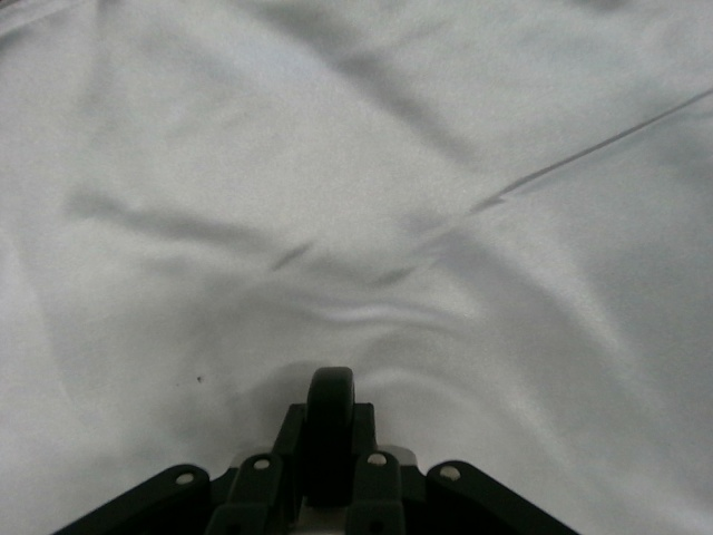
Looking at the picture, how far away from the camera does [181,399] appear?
22.7 cm

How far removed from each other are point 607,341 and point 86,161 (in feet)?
0.881

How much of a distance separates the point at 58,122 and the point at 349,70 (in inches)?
5.79

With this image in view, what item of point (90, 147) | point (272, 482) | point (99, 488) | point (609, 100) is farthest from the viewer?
point (99, 488)

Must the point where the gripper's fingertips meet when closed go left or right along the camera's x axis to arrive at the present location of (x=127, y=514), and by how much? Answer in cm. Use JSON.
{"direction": "left", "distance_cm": 4.1}

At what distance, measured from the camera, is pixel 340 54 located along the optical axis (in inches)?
7.70

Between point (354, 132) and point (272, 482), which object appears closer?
point (272, 482)

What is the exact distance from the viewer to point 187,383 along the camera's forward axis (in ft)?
0.738

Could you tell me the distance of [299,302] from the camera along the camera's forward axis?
0.699ft

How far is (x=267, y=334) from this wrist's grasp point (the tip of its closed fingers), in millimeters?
69

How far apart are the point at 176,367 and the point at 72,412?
0.068 meters

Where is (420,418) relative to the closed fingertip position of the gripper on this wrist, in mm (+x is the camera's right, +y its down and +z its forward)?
(42, 15, 51)

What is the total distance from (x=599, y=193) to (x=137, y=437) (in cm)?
26.4

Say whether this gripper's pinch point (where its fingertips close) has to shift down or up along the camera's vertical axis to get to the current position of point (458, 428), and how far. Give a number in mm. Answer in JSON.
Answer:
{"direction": "down", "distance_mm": 20}

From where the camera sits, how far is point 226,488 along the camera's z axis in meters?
0.114

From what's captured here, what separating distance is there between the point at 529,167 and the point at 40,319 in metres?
0.260

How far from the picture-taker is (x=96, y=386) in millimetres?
230

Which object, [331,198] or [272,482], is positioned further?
[331,198]

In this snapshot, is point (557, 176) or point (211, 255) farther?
point (211, 255)

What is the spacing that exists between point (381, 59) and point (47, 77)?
16.4 centimetres

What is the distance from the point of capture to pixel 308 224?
0.208 m

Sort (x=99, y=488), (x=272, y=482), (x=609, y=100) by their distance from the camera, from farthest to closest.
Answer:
1. (x=99, y=488)
2. (x=609, y=100)
3. (x=272, y=482)

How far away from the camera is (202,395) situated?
22.5 cm

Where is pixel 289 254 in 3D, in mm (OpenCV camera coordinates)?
(-34, -7, 210)

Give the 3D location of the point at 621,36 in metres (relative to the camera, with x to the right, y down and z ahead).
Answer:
(0.113, -0.100, 0.184)

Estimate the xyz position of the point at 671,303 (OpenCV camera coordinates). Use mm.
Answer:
(144, 16, 196)

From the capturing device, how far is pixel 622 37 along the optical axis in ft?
0.602
